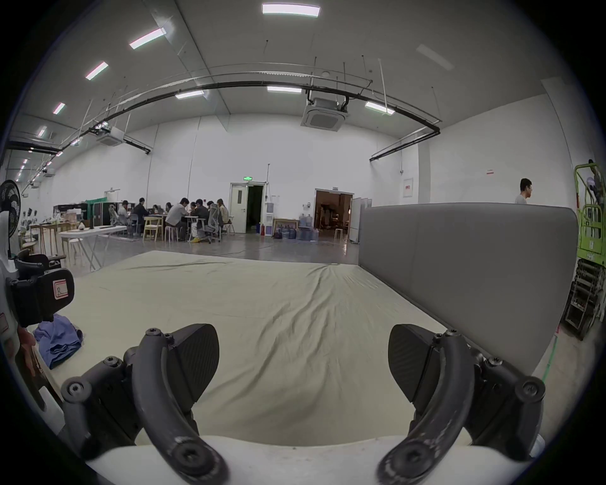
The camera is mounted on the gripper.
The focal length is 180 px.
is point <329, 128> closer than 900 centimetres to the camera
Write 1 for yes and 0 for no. 1
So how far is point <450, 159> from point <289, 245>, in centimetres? Around 728 centimetres.
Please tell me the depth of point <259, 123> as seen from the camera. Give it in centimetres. Around 644 centimetres.
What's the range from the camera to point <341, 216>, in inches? Around 327 inches.
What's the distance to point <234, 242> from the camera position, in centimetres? Around 517 centimetres.
